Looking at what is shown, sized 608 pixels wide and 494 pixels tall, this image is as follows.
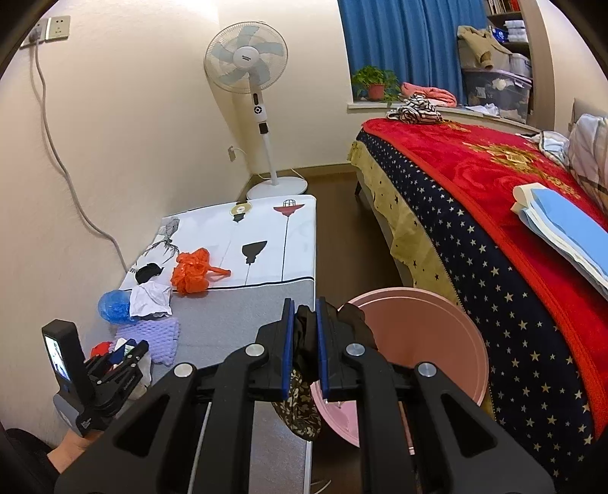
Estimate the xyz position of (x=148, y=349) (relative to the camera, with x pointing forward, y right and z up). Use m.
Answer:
(0.260, -0.225, -0.144)

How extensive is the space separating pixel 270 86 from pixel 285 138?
1.245 feet

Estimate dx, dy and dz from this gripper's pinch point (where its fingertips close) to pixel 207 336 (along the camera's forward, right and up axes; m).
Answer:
(0.190, -0.148, -0.096)

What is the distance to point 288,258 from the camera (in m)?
0.432

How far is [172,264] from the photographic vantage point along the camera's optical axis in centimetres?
48.4

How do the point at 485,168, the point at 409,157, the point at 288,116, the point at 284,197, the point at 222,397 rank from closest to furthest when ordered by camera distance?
the point at 222,397
the point at 485,168
the point at 409,157
the point at 284,197
the point at 288,116

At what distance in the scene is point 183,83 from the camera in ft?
2.331

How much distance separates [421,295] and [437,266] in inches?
3.26

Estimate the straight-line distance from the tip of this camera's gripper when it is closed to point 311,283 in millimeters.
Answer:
246

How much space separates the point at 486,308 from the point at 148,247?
0.769 meters

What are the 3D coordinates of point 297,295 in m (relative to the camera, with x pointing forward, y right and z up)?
(0.361, -0.010, -0.071)

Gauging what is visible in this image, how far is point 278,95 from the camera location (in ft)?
4.125

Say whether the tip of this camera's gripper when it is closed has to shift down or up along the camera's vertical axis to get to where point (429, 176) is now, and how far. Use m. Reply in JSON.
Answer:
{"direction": "up", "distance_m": 0.182}

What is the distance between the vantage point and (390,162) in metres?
0.604

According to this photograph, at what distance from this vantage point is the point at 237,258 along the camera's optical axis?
1.510 feet

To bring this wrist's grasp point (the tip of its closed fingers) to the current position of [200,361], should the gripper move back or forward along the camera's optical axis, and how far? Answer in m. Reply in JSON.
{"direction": "forward", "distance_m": 0.155}

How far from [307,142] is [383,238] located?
2.902 feet

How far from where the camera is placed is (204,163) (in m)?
0.949

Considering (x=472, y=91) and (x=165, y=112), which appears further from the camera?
(x=472, y=91)

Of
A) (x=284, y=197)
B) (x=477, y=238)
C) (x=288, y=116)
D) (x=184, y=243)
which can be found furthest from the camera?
(x=288, y=116)

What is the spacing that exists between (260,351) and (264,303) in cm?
29.2

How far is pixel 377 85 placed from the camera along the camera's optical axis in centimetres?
137.0

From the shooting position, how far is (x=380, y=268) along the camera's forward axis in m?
0.887

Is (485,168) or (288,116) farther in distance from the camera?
(288,116)

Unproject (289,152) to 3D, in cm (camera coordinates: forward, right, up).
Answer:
(152.0, -9.7, 67.0)

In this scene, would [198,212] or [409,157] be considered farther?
[198,212]

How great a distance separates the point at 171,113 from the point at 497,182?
1003 mm
